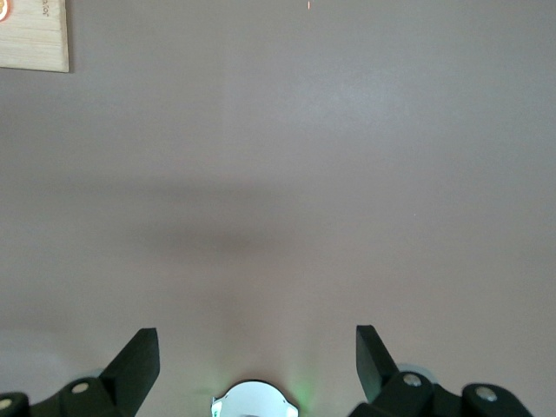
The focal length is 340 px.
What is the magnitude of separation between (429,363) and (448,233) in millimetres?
286

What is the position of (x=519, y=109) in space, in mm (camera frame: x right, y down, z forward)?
(422, -177, 588)

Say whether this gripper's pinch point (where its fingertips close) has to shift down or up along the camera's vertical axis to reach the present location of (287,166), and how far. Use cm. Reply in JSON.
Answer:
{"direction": "up", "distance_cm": 14.0}

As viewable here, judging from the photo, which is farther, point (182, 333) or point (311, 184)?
point (182, 333)

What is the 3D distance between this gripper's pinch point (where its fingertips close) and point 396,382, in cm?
7.6

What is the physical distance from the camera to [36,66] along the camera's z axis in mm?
598

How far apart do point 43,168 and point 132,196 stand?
0.179 metres

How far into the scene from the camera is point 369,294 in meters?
0.674

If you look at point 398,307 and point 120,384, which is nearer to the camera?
point 120,384

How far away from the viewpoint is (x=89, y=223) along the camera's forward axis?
66.4 centimetres

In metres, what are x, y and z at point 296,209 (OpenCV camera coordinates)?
(0.031, 0.000, 0.643)

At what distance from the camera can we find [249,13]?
0.572 m

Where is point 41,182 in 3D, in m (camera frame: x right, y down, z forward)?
(-0.466, -0.054, 0.650)

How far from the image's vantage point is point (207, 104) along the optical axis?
0.607m

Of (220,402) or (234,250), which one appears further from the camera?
(220,402)

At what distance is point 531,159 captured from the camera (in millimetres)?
605

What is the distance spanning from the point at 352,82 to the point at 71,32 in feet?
1.652

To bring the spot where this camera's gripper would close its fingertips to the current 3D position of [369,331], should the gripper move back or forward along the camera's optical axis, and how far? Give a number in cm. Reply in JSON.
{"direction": "back", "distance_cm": 2.2}

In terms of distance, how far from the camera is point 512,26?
56.0 cm

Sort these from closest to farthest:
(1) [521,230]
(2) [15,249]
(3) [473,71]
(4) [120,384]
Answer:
(4) [120,384], (3) [473,71], (1) [521,230], (2) [15,249]

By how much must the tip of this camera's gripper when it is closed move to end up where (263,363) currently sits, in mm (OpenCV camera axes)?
(-25, 270, 555)

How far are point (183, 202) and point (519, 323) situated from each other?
2.345ft

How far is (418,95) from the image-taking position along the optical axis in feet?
1.933

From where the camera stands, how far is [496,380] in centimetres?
70.4

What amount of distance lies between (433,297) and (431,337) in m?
0.090

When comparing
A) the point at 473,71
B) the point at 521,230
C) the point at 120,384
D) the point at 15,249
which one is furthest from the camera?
the point at 15,249

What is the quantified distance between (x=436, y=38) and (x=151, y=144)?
538 mm
